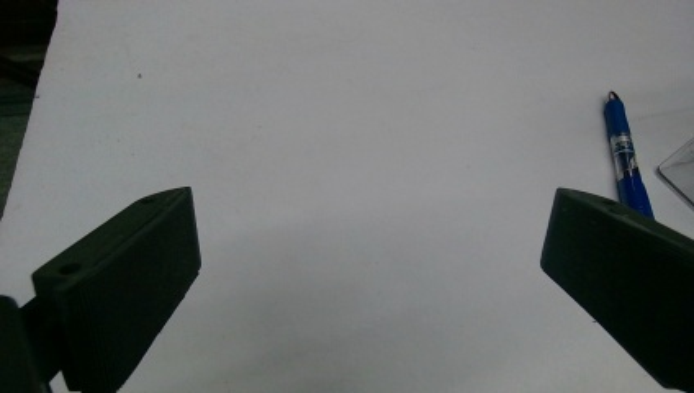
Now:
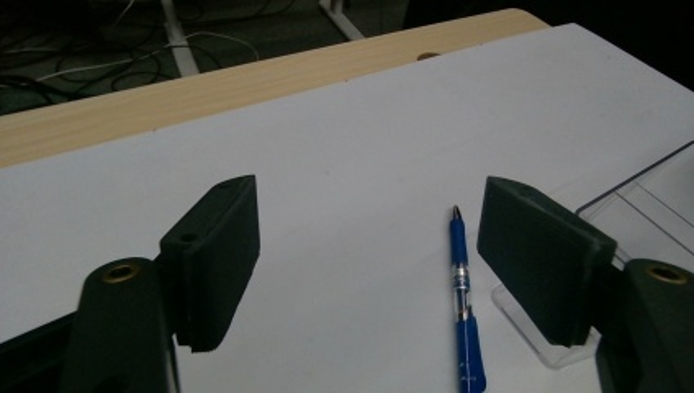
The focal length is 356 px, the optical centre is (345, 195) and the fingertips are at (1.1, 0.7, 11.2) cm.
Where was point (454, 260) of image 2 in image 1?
[611, 132]
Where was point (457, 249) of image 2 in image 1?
[617, 124]
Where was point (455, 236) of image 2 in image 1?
[614, 114]
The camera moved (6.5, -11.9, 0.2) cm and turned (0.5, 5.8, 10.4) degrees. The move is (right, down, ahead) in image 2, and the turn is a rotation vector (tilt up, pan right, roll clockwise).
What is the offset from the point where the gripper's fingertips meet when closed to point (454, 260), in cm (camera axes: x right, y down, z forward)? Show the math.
Match in image 1: (611, 132)
Lens distortion: small
Without the rotation = (611, 132) rotated by (-0.5, -5.8, -10.4) degrees = (544, 98)
Parallax in y = 98 - 260 = -162 px
Pixels from centre = 98 - 195 = -97 px
Depth = (focal length × move down - pixels from centre × move ahead) / parallax = (356 × (-11.9) - (-97) × 0.2) / (-162) = (-4236.4 - (-19.4)) / (-162) = -4217 / (-162) = 26.0 cm
Right of the camera = (x - centre x) × depth / focal length = (454 - 345) × 26.0 / 356 = 8.0 cm
Down from the camera = (y - centre y) × depth / focal length = (260 - 195) × 26.0 / 356 = 4.7 cm
From the fingertips = (right, down, depth) - fingertips = (8.0, 4.7, 26.0) - (1.1, 0.7, 11.2) = (6.9, 4.0, 14.8) cm
Between the fingers? no
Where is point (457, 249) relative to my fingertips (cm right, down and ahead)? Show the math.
Match in image 1: (617, 124)
Lens distortion: small
Without the rotation = (617, 124) rotated by (-0.5, -5.8, -10.4) degrees = (548, 90)
Parallax in y = 90 - 249 = -159 px
Pixels from centre = 90 - 195 = -105 px
Depth = (focal length × move down - pixels from centre × move ahead) / parallax = (356 × (-11.9) - (-105) × 0.2) / (-159) = (-4236.4 - (-21)) / (-159) = -4215.4 / (-159) = 26.5 cm
Right of the camera = (x - centre x) × depth / focal length = (457 - 345) × 26.5 / 356 = 8.3 cm
Down from the camera = (y - centre y) × depth / focal length = (249 - 195) × 26.5 / 356 = 4.0 cm
From the fingertips = (right, down, depth) - fingertips = (8.3, 4.0, 26.5) - (1.1, 0.7, 11.2) = (7.2, 3.3, 15.3) cm
Between the fingers? no
